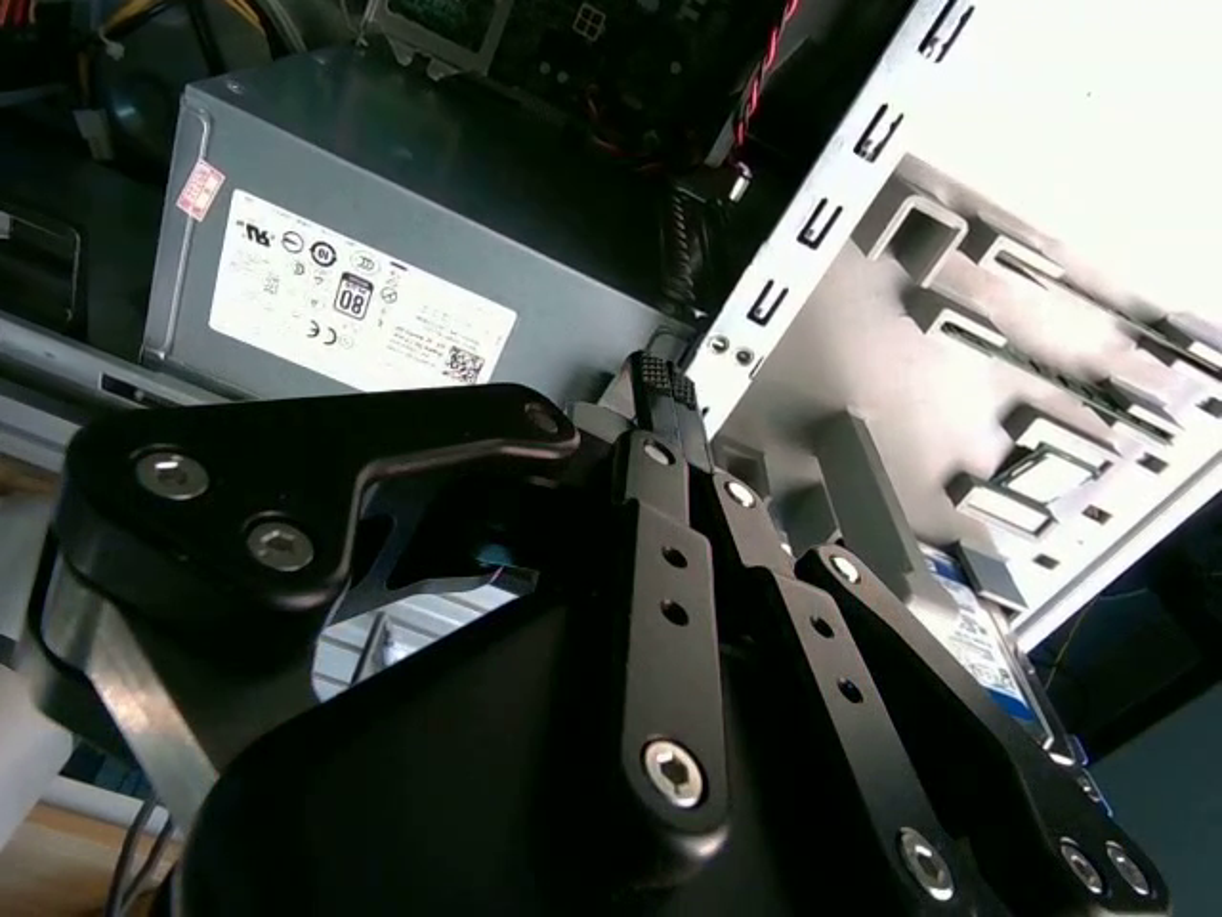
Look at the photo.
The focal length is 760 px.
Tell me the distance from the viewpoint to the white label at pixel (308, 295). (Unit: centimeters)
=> 20.4
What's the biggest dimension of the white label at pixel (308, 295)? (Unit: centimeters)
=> 7.7
